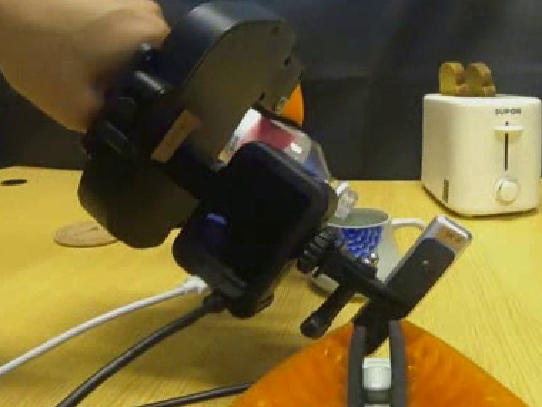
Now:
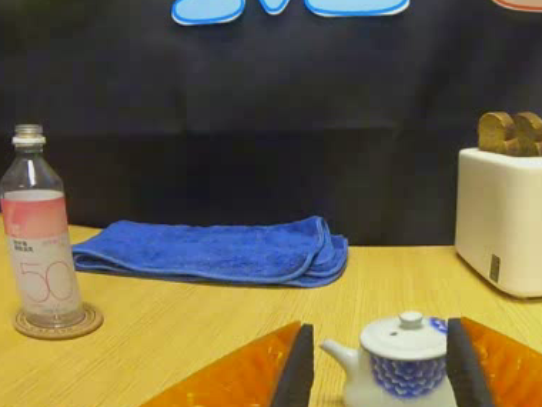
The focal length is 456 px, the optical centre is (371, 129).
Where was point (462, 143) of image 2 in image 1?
[427, 90]
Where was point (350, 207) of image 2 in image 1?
[334, 147]
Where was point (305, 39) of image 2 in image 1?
[295, 4]
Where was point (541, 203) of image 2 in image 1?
[479, 134]
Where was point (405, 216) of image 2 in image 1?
[381, 155]
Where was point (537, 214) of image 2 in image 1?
[476, 144]
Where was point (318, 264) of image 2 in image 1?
hidden
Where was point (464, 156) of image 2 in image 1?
[426, 100]
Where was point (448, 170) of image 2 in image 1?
[416, 114]
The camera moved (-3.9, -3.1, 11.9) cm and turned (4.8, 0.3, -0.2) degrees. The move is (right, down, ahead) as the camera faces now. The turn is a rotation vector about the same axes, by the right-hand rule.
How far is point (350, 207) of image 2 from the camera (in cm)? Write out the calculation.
In image 1: (334, 147)
Lens distortion: too large to triangulate
Depth by eye ≈ 65.0 cm
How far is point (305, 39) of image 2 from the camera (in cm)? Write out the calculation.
In image 1: (295, 4)
Lens distortion: too large to triangulate
Depth by eye ≈ 62.6 cm
